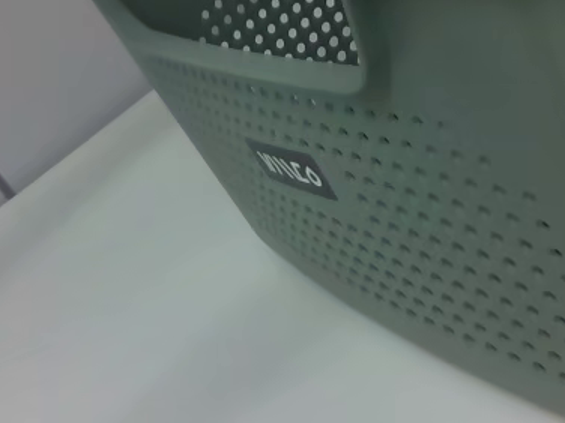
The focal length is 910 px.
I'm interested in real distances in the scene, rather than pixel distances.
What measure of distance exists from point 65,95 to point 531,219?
0.613 m

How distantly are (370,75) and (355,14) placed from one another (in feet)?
0.074

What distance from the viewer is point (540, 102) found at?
0.671ft

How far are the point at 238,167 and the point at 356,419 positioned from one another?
0.122 metres

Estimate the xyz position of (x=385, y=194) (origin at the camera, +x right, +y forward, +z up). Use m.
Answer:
(0.033, 0.295, 0.006)

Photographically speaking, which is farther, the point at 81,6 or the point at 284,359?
the point at 81,6

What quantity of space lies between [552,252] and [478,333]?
7.9 cm

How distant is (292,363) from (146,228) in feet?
0.689

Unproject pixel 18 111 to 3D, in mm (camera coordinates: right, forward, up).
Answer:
(-225, 775, 85)

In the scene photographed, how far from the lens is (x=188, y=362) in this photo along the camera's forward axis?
465 millimetres

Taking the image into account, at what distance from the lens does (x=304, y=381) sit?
1.349ft

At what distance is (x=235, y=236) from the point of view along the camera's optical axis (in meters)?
0.537

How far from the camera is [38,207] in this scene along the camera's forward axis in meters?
0.724

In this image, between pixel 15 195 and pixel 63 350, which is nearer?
pixel 63 350

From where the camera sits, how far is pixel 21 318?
59.2 centimetres

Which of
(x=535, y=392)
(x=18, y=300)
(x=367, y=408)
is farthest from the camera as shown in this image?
(x=18, y=300)

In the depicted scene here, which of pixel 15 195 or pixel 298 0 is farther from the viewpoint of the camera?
pixel 15 195

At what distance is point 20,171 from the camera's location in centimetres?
79.3

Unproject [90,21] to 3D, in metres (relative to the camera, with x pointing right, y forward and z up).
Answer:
(-0.164, 0.779, 0.163)

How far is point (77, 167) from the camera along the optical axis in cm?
75.0

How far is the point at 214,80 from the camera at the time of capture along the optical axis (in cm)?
35.0

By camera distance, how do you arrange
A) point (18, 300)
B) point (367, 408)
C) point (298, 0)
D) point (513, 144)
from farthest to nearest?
point (18, 300) > point (298, 0) > point (367, 408) > point (513, 144)

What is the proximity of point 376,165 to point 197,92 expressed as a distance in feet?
0.398
